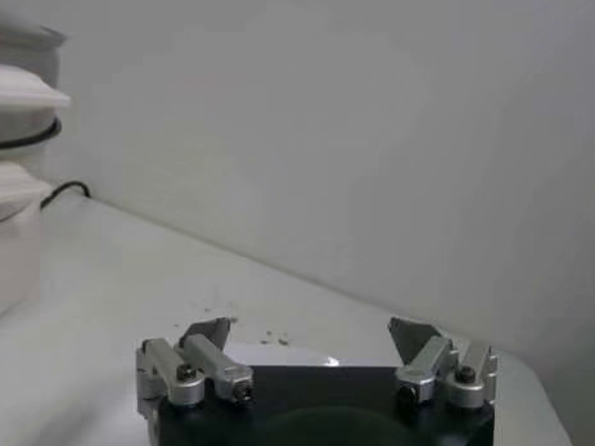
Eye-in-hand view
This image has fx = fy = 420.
Q: Check whether the spot at (273, 185) lies at a greater depth than the spot at (533, 9).
A: Yes.
